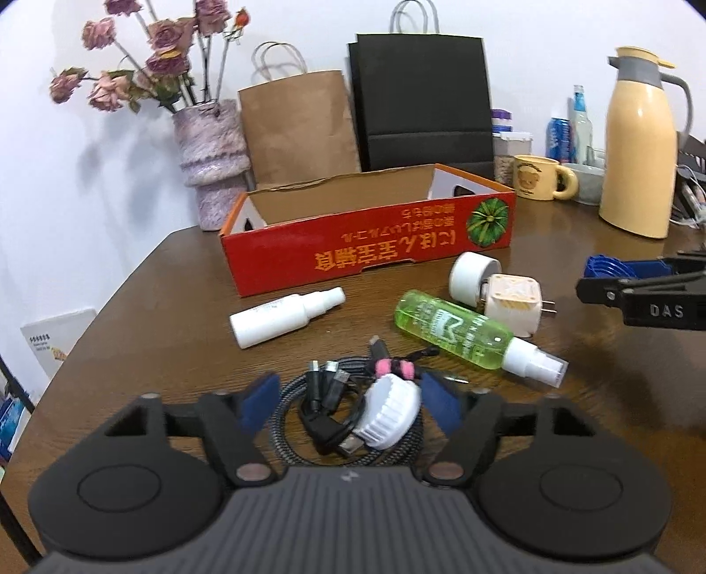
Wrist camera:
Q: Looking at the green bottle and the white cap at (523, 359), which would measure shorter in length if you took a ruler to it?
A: white cap
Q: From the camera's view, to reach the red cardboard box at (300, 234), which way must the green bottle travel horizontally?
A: left
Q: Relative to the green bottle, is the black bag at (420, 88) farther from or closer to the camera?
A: farther
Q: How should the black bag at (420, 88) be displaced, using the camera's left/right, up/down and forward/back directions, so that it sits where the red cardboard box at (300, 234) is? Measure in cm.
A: 17.4 to the left; 31.4 down; 19.1 back
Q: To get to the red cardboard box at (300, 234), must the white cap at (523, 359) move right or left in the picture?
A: left
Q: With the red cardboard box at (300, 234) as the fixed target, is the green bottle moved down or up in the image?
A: up
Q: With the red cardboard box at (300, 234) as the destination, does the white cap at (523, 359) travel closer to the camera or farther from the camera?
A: farther
